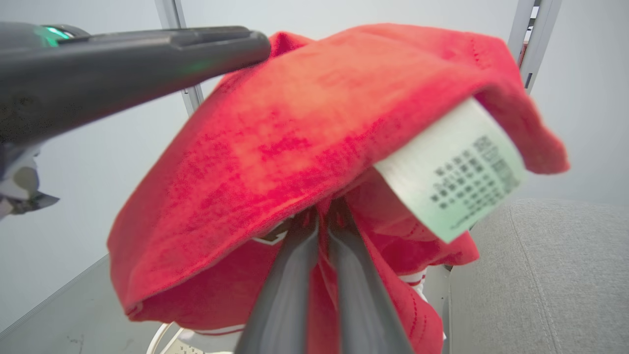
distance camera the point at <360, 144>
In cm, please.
7.0 cm

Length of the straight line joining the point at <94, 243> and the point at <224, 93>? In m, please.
0.802 m

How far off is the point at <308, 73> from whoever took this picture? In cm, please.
8.5 cm

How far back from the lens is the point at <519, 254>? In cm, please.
31.1 cm

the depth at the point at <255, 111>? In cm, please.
8.4 cm

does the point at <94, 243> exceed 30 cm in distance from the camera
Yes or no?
Yes

